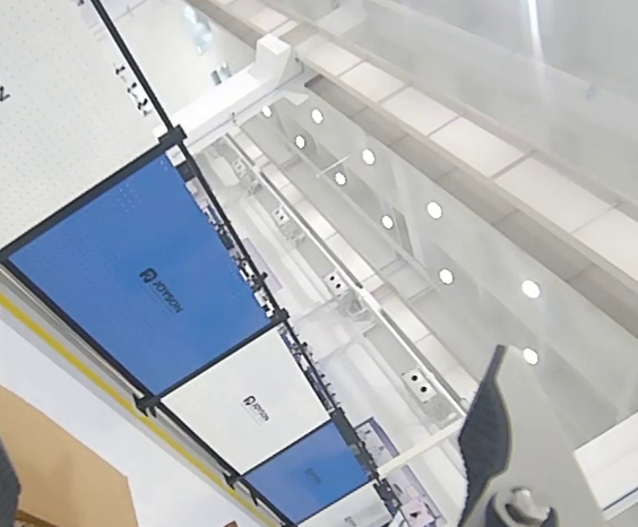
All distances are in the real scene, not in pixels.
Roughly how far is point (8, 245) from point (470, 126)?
24.655ft

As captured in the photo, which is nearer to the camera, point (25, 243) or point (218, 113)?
point (25, 243)

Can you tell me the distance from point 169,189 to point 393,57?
296.64 inches

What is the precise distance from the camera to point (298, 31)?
10389 millimetres

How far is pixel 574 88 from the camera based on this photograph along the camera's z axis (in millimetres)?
7428

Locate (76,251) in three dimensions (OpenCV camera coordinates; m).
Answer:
(-1.236, -0.074, 2.644)

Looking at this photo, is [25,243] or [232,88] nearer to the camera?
[25,243]

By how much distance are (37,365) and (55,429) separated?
2.158 meters

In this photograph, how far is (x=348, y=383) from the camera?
8.752 m

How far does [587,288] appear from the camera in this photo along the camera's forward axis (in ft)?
25.593

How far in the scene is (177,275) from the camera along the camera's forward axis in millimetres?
3020

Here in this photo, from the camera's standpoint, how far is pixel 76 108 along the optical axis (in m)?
2.269

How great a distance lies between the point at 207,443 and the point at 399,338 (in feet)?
18.264

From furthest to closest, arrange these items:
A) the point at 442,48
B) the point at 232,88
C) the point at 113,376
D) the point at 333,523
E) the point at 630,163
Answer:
1. the point at 232,88
2. the point at 442,48
3. the point at 630,163
4. the point at 333,523
5. the point at 113,376

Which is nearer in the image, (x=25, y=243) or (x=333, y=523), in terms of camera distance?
(x=25, y=243)

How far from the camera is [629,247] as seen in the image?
23.991ft

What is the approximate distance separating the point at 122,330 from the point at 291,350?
1269mm

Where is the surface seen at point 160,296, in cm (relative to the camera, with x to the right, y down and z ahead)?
(-91.1, 18.7, 305.4)

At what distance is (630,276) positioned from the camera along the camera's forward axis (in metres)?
7.118

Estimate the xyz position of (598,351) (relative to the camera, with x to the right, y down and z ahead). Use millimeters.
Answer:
(3822, 1233, 8035)

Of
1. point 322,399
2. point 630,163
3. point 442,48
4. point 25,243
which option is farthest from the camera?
point 442,48

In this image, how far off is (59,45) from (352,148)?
27.416 feet

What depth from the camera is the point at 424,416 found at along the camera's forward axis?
8.579 m
